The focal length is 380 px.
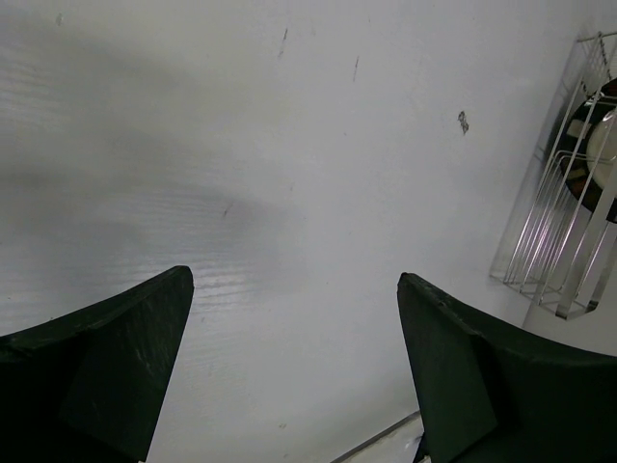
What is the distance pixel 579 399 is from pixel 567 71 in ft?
2.121

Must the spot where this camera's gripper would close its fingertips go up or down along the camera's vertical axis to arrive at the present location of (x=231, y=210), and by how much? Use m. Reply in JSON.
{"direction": "up", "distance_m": 0.031}

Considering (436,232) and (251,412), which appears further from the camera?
(436,232)

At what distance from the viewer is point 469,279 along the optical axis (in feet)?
1.719

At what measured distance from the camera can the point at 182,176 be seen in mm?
199

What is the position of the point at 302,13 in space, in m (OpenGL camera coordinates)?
(-0.004, 0.128, -0.217)

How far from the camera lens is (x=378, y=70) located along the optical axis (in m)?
0.274

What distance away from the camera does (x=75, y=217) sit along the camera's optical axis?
17.0 centimetres

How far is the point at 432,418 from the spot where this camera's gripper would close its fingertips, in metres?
0.069

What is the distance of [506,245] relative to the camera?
0.586 meters

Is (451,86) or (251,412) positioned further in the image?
(451,86)

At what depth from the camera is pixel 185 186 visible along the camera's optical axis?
20.2 centimetres

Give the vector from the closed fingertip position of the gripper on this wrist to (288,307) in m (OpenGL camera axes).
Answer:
(-0.009, -0.038, -0.138)

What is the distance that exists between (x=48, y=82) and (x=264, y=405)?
261 millimetres

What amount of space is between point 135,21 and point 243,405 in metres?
0.257

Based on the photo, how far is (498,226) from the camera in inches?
21.30

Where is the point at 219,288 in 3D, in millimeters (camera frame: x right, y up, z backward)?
(-56, -34, -238)

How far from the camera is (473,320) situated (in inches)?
3.62

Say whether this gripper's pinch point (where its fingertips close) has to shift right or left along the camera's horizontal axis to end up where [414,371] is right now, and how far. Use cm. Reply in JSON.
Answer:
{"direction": "right", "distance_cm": 4.1}

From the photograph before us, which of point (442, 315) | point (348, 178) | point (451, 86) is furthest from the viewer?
point (451, 86)

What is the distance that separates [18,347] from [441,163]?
37.1cm

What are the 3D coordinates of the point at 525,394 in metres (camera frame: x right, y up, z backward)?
(0.035, -0.026, -0.060)

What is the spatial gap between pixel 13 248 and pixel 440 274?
0.413 metres

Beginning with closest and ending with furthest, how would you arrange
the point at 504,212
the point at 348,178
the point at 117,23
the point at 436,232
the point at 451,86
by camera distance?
1. the point at 117,23
2. the point at 348,178
3. the point at 451,86
4. the point at 436,232
5. the point at 504,212

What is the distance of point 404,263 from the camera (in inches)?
15.22

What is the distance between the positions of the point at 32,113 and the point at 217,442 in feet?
0.805

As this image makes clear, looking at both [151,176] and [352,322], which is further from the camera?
[352,322]
